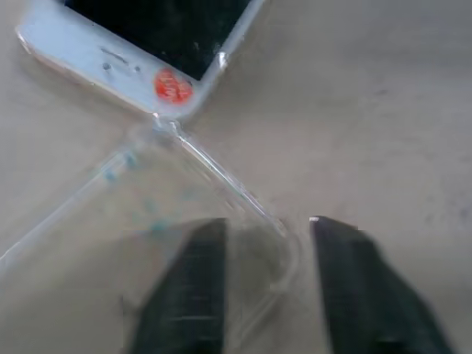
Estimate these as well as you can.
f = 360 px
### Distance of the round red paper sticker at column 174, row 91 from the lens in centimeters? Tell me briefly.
Depth: 10.8 cm.

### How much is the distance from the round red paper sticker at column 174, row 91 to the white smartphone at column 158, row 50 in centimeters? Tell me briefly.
1.4 cm

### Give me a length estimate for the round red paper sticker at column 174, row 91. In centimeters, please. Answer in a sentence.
I'd say 1.2 cm.

